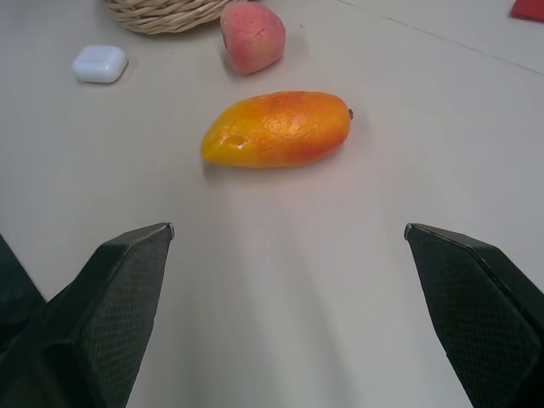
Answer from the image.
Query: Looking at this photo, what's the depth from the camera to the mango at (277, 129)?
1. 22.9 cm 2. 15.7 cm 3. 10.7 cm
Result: 1. 22.9 cm
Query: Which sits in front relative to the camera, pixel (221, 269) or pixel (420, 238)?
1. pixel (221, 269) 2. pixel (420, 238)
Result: 2. pixel (420, 238)
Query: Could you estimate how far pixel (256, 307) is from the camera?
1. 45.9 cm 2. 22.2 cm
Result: 2. 22.2 cm
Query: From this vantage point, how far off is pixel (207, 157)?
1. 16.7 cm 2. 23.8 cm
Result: 2. 23.8 cm
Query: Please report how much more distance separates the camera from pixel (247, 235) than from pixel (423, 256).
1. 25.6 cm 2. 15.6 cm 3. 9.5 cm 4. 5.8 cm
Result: 2. 15.6 cm
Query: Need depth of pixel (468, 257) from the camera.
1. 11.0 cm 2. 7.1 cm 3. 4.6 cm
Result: 2. 7.1 cm
